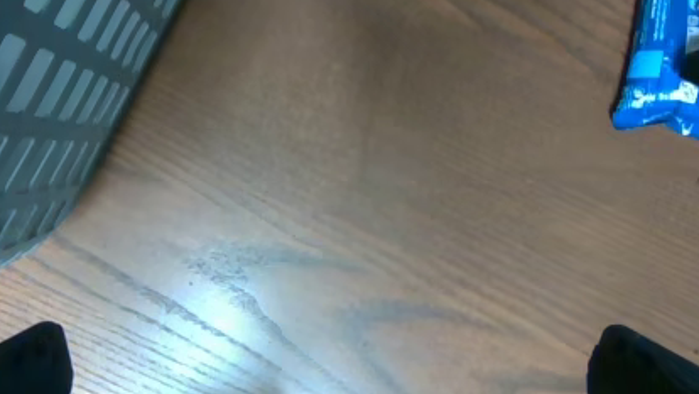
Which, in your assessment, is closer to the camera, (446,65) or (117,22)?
(117,22)

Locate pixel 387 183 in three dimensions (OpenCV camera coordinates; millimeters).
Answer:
(25, -10, 376)

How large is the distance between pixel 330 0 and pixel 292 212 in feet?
0.483

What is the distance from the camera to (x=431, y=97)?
0.375 m

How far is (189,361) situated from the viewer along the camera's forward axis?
37.3 centimetres

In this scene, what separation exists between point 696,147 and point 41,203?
16.55 inches

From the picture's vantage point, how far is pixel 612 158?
0.382m

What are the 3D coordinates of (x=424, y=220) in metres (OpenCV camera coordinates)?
(0.051, 0.015, 0.377)

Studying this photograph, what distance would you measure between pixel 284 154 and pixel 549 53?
0.642 feet

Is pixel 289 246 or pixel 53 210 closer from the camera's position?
pixel 53 210

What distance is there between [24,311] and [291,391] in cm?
18.9

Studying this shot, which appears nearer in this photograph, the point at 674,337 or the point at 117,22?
the point at 117,22

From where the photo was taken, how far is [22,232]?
0.951ft

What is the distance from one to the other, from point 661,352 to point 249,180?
12.27 inches

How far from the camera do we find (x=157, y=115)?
1.203ft

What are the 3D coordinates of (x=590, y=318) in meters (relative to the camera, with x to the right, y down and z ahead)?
(0.163, 0.082, 0.385)

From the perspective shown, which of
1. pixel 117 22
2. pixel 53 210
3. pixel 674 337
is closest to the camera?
pixel 117 22

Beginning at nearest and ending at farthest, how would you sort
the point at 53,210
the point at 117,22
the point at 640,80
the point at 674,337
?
the point at 117,22, the point at 53,210, the point at 640,80, the point at 674,337

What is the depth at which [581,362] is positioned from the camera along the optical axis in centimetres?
38.5

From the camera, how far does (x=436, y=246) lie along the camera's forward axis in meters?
0.378

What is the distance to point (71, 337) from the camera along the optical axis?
36.8 cm

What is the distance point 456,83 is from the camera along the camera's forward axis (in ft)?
1.233

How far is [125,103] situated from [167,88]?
0.030 m
